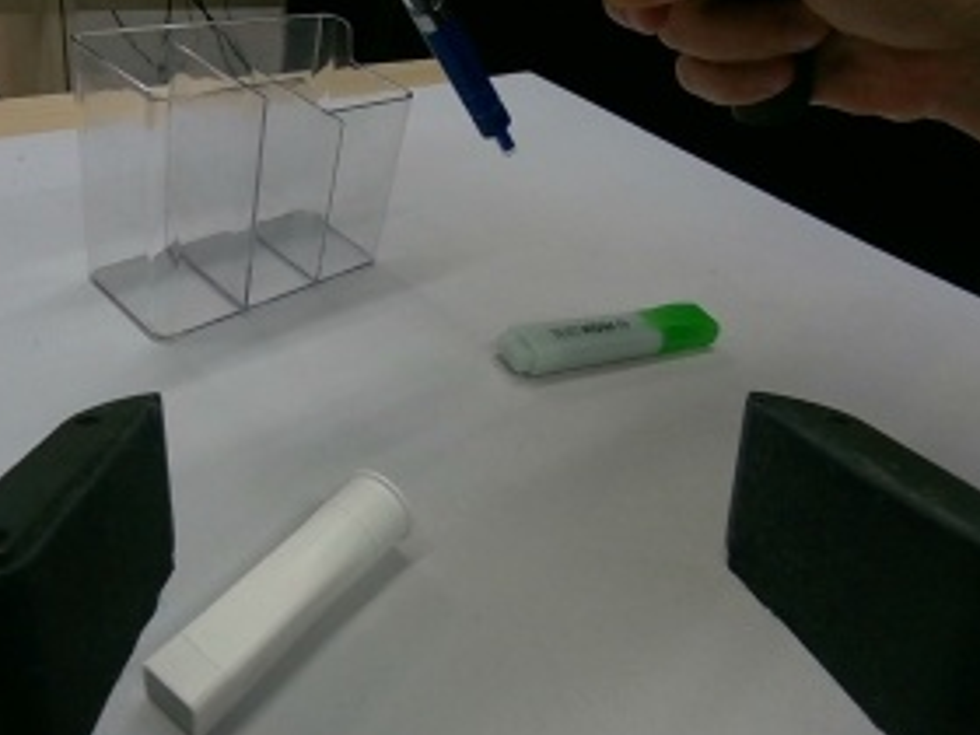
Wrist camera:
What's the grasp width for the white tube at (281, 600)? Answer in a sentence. My estimate is 0.022 metres.
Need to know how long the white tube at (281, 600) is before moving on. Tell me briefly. Roughly 0.090 metres.
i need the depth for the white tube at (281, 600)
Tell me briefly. Depth: 0.204 metres.
